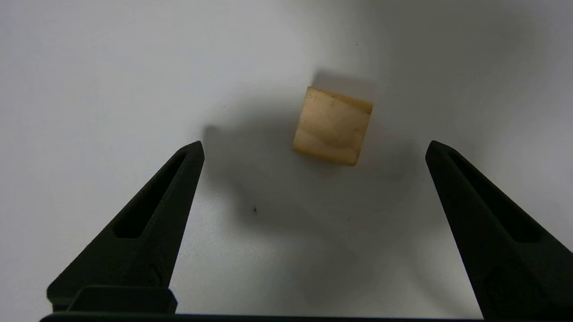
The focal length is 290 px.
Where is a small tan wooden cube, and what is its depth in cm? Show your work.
Location: (332, 124)
Edge pixels: (323, 160), (341, 95)
Size in pixels = √((341 - 323)² + (160 - 95)²) = 67 px
Actual size ≈ 2.5 cm
Depth = focal length × actual size / size in pixels = 290 × 2.5 / 67 = 10.8 cm
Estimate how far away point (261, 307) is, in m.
0.14
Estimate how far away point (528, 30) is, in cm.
12.6
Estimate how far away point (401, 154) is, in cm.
13.4
